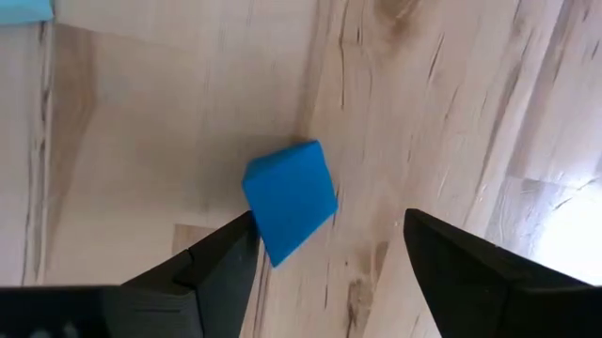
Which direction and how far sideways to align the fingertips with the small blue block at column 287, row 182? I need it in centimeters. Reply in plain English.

The left-right offset of the small blue block at column 287, row 182 with respect to the end effector is 1.7cm to the left.

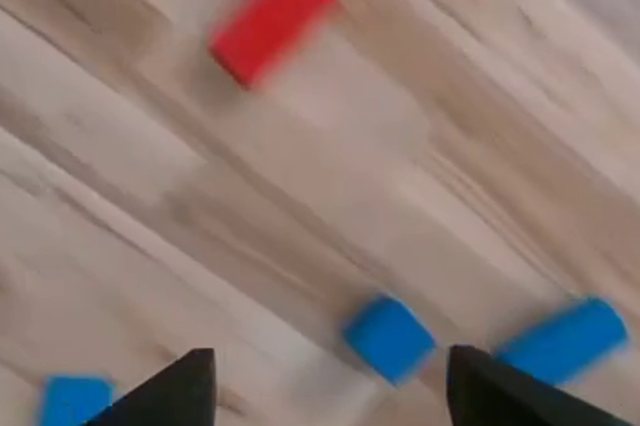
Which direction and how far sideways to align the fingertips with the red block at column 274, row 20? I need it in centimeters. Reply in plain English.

The left-right offset of the red block at column 274, row 20 with respect to the end effector is 1.5cm to the left.

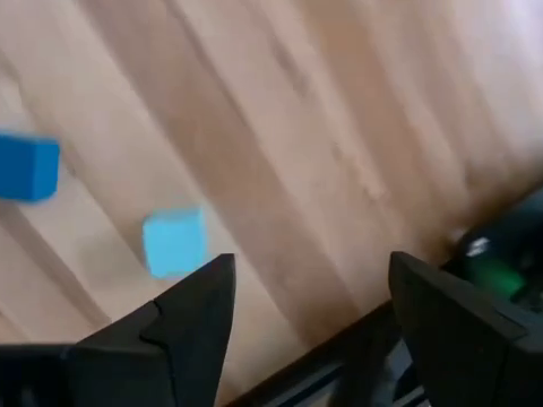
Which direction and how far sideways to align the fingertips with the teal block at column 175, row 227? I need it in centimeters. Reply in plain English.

The left-right offset of the teal block at column 175, row 227 with respect to the end effector is 6.4cm to the left.

